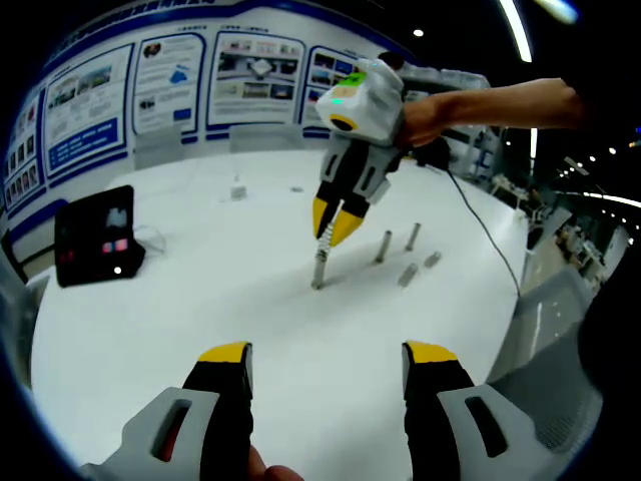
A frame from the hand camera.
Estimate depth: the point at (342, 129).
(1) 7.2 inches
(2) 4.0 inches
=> (1) 7.2 inches
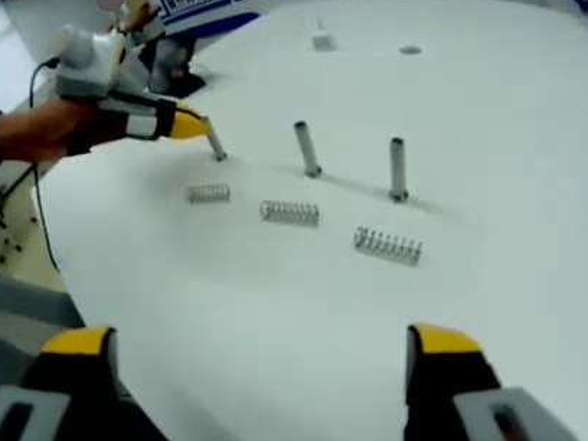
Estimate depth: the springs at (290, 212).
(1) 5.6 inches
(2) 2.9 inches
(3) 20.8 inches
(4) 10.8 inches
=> (4) 10.8 inches
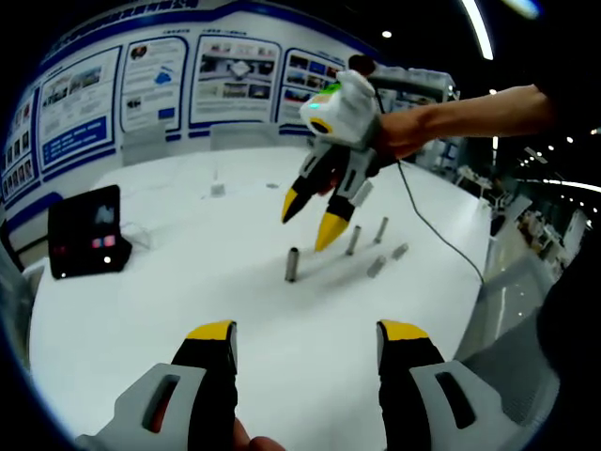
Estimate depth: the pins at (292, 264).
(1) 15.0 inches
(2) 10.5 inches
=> (2) 10.5 inches
